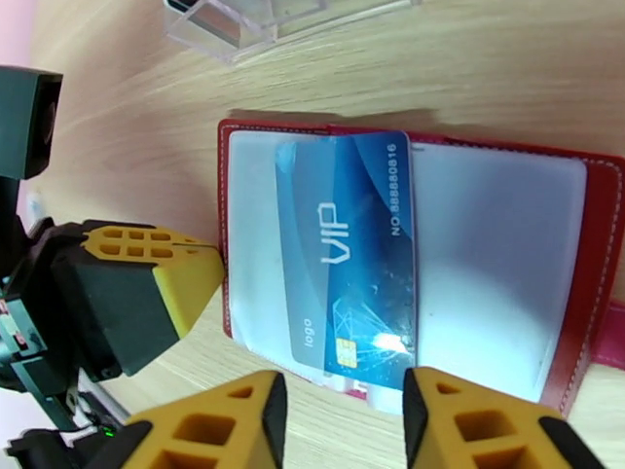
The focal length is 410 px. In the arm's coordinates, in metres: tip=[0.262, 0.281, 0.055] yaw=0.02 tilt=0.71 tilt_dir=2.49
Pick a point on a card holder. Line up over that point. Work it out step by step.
Card holder: pixel (519, 223)
Spot straight below the gripper: (414, 332)
Offset right in the image: about 0.031 m
Offset up in the image: about 0.036 m
Image right, in the arm's axes = (cos(yaw), sin(yaw)) = (cos(0.02), sin(0.02)) = (1.000, 0.020)
Image up, in the arm's axes = (-sin(yaw), cos(yaw)) = (-0.020, 1.000)
Move = offset right * image right + offset up * image up = 0.031 * (1.000, 0.020) + 0.036 * (-0.020, 1.000) = (0.030, 0.037) m
Goal = tip + move = (0.262, 0.281) + (0.030, 0.037) = (0.292, 0.318) m
Length of the move = sqrt(0.030^2 + 0.037^2) = 0.048 m
Already lined up (within 0.02 m)? 0.048 >= 0.02, so no
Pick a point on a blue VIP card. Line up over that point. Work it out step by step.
Blue VIP card: pixel (344, 186)
Spot straight below the gripper: (414, 332)
Offset right in the image: about -0.024 m
Offset up in the image: about 0.045 m
Image right, in the arm's axes = (cos(yaw), sin(yaw)) = (cos(0.02), sin(0.02)) = (1.000, 0.020)
Image up, in the arm's axes = (-sin(yaw), cos(yaw)) = (-0.020, 1.000)
Move = offset right * image right + offset up * image up = -0.024 * (1.000, 0.020) + 0.045 * (-0.020, 1.000) = (-0.025, 0.045) m
Goal = tip + move = (0.262, 0.281) + (-0.025, 0.045) = (0.237, 0.326) m
Length of the move = sqrt((-0.025)^2 + 0.045^2) = 0.051 m
Already lined up (within 0.02 m)? 0.051 >= 0.02, so no
